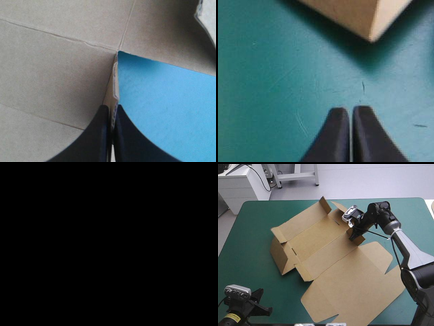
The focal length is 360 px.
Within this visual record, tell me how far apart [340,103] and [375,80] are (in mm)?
34

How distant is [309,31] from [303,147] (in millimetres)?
100

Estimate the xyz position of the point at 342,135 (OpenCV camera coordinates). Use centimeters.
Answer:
(0.5, 1.5, 9.8)

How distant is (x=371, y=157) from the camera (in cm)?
8.6

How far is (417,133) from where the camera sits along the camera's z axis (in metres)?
0.261

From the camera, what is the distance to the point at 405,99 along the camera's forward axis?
0.273 meters

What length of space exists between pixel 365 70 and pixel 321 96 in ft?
0.135

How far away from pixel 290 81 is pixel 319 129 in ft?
0.152

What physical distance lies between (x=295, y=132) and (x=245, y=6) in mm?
132

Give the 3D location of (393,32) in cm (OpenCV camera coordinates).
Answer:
(5.8, -4.2, 30.1)

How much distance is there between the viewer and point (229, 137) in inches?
10.82

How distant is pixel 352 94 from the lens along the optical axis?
0.280m

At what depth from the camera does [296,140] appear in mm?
269

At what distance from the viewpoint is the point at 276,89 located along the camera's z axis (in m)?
0.288

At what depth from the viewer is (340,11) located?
27.2 cm

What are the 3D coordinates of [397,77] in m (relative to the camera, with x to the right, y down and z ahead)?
(0.057, -0.003, 0.282)

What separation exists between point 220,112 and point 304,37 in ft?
0.294

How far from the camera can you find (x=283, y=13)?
321 millimetres
